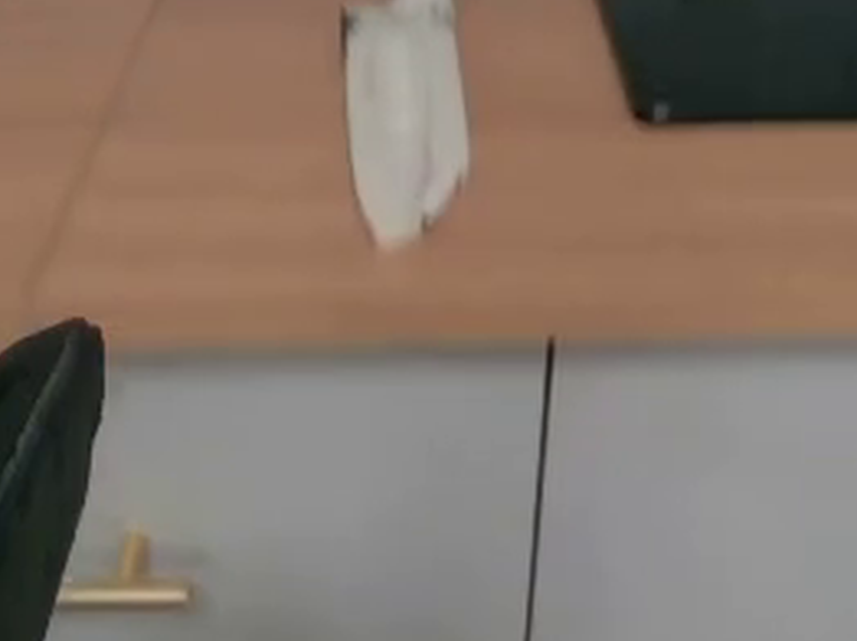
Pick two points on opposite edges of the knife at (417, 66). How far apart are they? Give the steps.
Actual size ≈ 4.3 cm
Endpoints: (346, 71), (460, 64)
Apparent size = sqrt((460 - 346)^2 + (71 - 64)^2) = 114 px
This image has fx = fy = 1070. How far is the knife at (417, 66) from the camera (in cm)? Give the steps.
Distance from the camera = focal length * actual size / apparent size = 1070 * 4.3 / 114 = 40.4 cm
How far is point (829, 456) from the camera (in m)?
0.417
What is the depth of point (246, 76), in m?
0.422
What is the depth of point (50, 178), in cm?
37.0
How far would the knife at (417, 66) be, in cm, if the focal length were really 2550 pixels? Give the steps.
Distance from the camera = focal length * actual size / apparent size = 2550 * 4.3 / 114 = 96.2 cm
